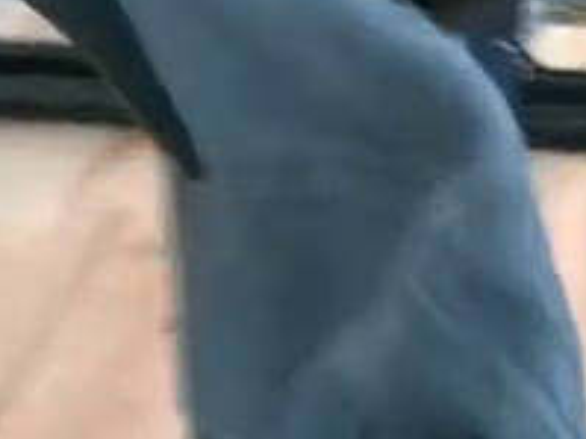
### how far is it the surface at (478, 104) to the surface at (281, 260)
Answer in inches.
They're about 1.8 inches apart.

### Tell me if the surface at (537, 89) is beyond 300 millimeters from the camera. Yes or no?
Yes

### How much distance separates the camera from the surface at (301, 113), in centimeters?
Estimated at 16.4 centimeters.

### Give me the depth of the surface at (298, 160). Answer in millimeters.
166 millimeters or so.

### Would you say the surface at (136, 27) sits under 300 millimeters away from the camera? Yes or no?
Yes

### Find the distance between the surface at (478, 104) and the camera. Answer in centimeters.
The depth is 15.0 centimeters.

